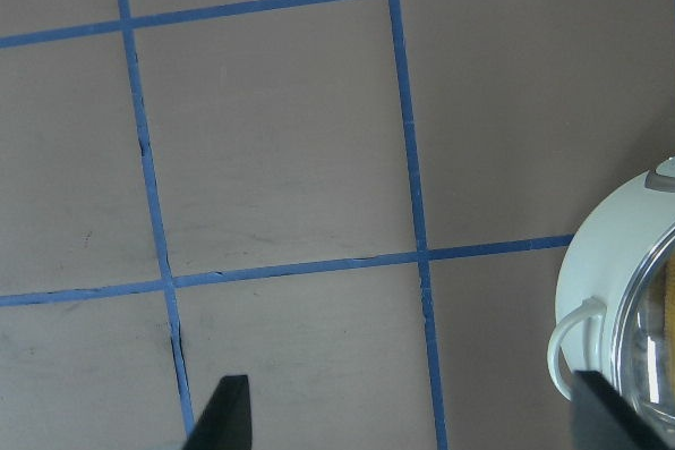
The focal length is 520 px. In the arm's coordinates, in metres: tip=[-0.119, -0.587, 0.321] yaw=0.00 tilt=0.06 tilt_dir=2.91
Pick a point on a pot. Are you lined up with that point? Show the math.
Pot: pixel (601, 264)
Spot straight below the gripper: (399, 227)
Offset right in the image ≈ 0.145 m
Offset up in the image ≈ -0.014 m
Image right, in the arm's axes = (cos(yaw), sin(yaw)) = (cos(0.00), sin(0.00)) = (1.000, 0.000)
Image up, in the arm's axes = (-sin(yaw), cos(yaw)) = (0.000, 1.000)
Move = offset right · image right + offset up · image up = 0.145 · (1.000, 0.000) + (-0.014) · (0.000, 1.000) = (0.145, -0.014) m
New position = tip + move = (-0.119, -0.587) + (0.145, -0.014) = (0.026, -0.601) m
Distance to move = √(0.145² + (-0.014)²) = 0.146 m
Lined up (within 0.02 m)? 0.146 ≥ 0.02, so no
